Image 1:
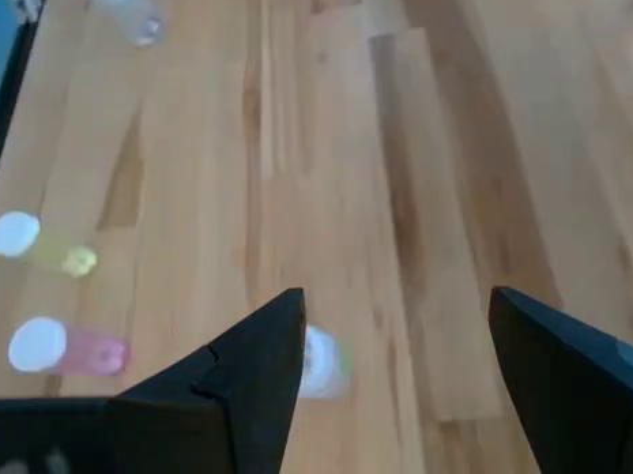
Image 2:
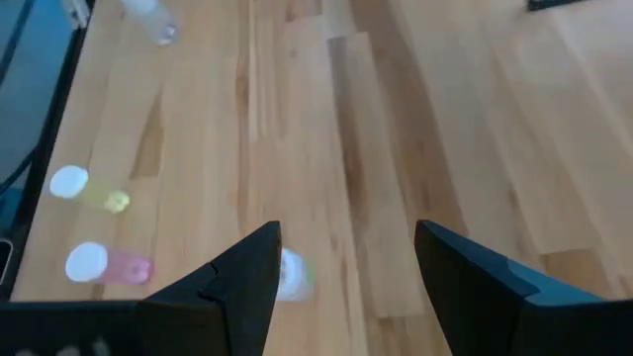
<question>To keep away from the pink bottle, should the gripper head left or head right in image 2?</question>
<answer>right</answer>
